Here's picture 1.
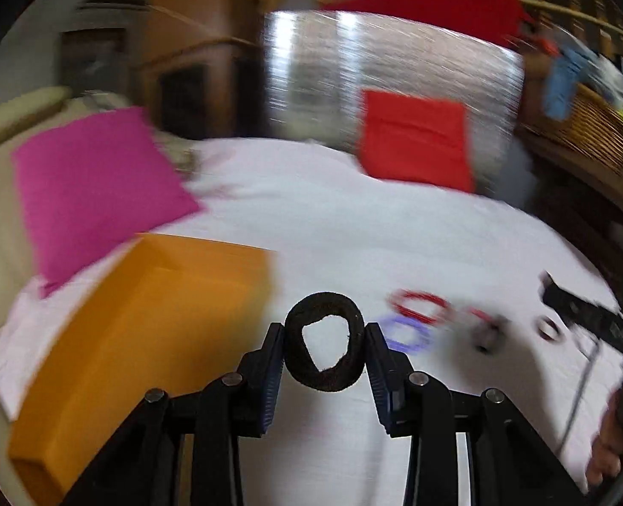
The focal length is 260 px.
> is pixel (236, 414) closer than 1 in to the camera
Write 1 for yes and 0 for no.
0
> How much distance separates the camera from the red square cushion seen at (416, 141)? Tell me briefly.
Maybe 30 in.
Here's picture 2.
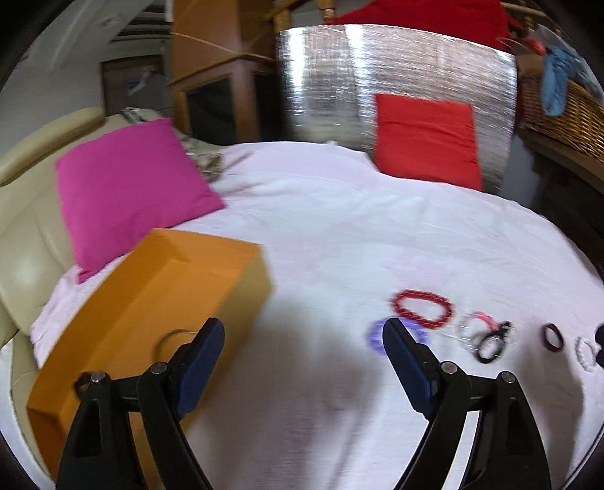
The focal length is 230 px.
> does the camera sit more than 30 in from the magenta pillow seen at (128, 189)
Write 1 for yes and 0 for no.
0
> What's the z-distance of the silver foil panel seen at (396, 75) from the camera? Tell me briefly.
Its depth is about 25 in.
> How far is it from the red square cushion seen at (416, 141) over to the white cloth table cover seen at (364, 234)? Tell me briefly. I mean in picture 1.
Somewhere around 21 in.
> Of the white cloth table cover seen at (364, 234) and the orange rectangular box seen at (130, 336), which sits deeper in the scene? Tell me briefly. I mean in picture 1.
Looks like the white cloth table cover.
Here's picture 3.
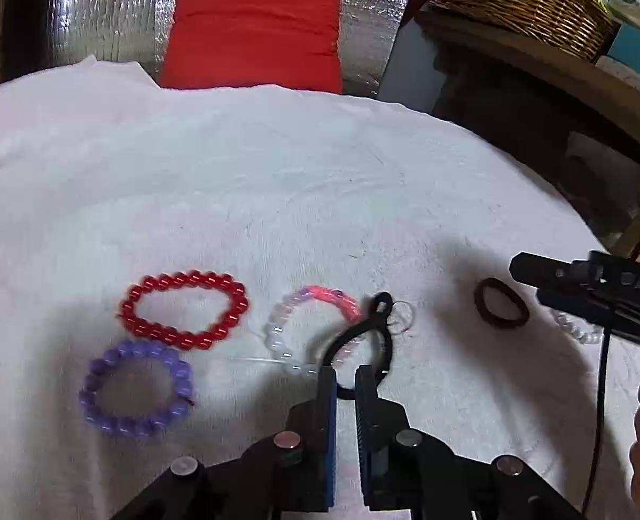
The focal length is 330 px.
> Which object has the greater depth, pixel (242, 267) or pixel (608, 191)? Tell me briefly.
Pixel (608, 191) is farther.
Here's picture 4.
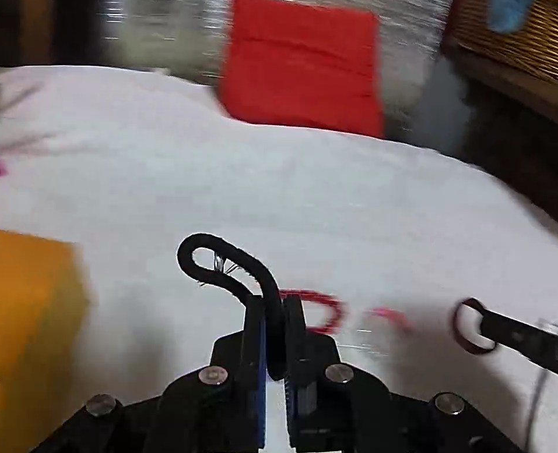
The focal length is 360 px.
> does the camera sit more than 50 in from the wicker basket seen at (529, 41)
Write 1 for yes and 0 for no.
0
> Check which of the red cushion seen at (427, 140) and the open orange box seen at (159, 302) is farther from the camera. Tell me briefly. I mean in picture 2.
The red cushion is deeper.
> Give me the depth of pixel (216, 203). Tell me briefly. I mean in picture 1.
About 22 in.
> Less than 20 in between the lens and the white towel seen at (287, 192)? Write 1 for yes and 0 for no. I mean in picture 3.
1
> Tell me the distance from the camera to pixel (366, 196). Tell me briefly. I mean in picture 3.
About 11 in from the camera.
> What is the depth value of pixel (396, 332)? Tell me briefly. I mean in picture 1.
Depth: 10 in.
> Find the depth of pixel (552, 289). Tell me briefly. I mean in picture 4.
It's about 15 in away.
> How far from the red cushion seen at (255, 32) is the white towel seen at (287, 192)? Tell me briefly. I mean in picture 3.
I'd say 22 in.
